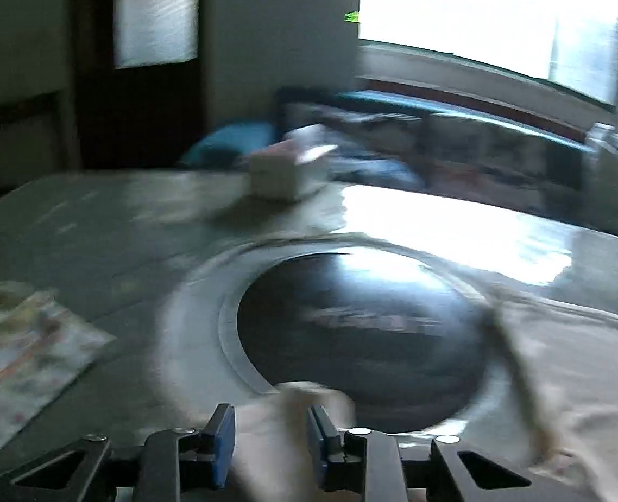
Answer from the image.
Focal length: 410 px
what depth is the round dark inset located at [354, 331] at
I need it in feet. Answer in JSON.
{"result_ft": 1.0}
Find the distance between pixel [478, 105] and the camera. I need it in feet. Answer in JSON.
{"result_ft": 7.0}
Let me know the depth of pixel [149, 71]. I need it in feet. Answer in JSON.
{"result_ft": 6.8}
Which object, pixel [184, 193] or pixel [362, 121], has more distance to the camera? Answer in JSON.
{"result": "pixel [362, 121]"}
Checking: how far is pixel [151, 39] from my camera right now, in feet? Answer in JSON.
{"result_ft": 7.2}
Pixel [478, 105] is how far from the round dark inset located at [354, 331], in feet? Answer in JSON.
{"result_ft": 7.4}
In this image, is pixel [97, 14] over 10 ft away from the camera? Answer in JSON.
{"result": false}
